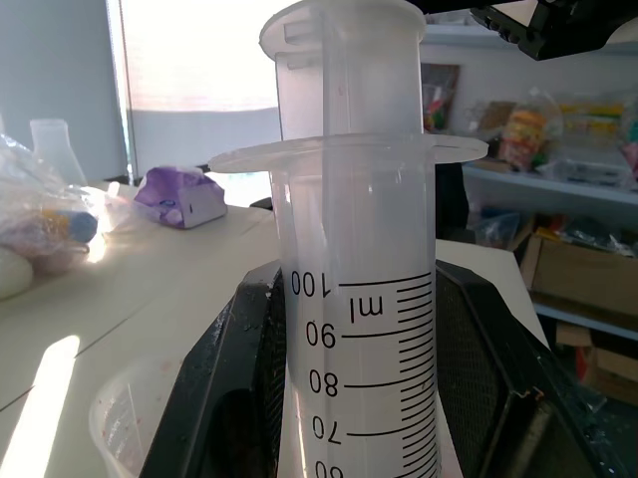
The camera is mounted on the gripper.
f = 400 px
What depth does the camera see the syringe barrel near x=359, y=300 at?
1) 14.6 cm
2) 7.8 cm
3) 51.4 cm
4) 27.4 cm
2
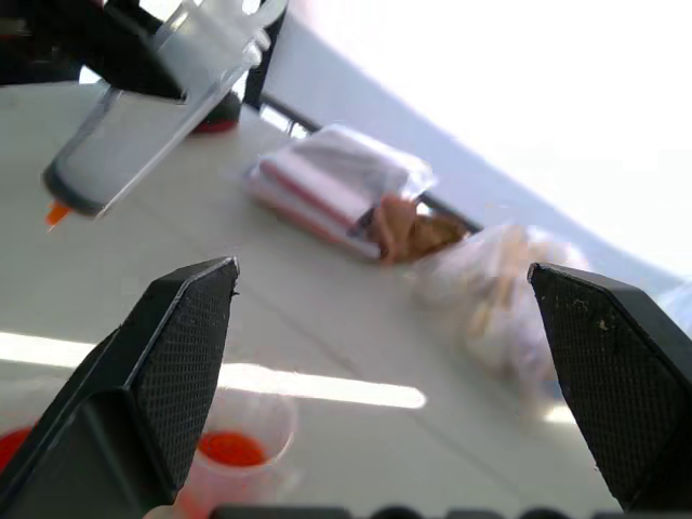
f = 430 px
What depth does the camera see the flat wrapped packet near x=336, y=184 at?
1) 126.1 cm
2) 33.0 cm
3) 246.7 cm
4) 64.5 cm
4
